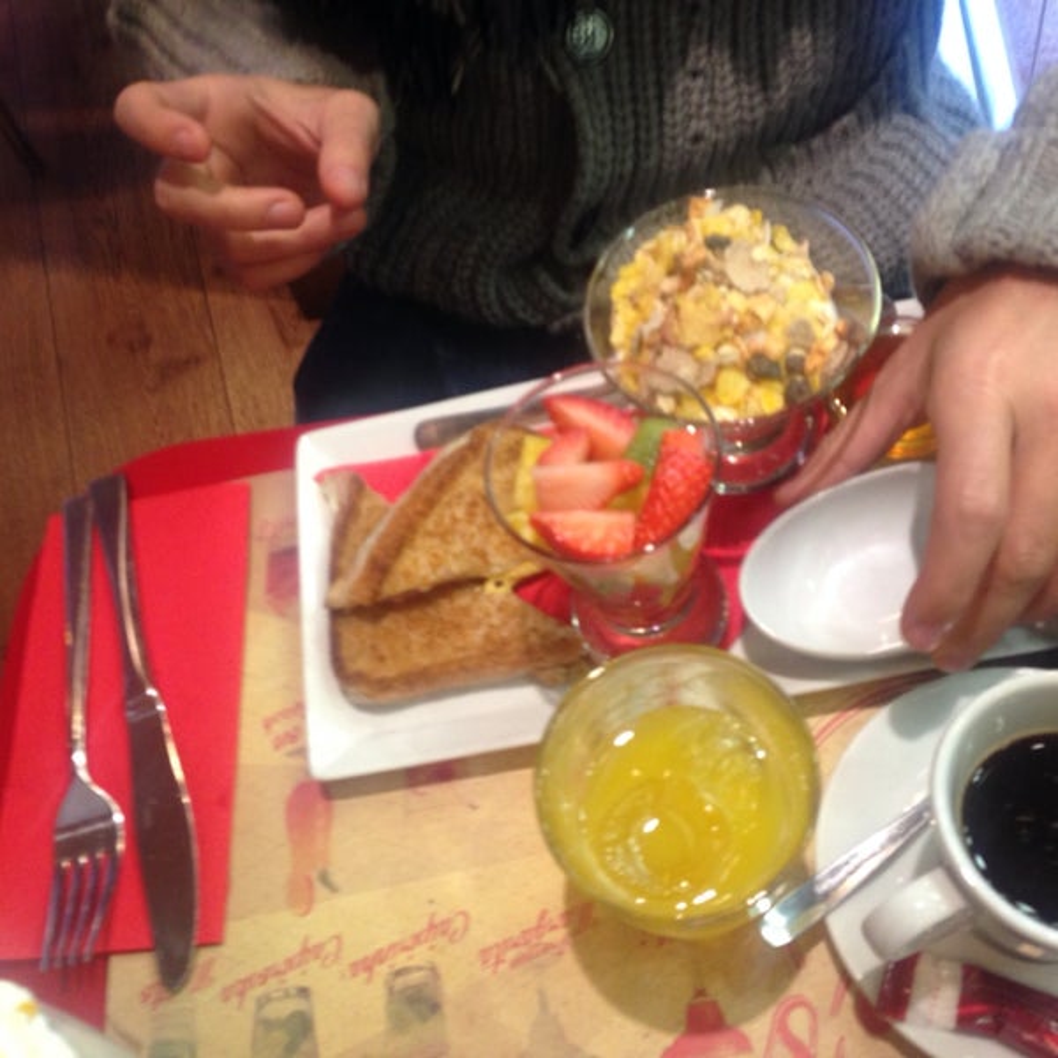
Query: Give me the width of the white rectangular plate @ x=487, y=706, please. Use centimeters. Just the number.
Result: 14.7
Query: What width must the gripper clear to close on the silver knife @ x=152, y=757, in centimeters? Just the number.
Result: 1.7
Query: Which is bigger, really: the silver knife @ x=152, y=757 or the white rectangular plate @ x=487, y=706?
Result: white rectangular plate
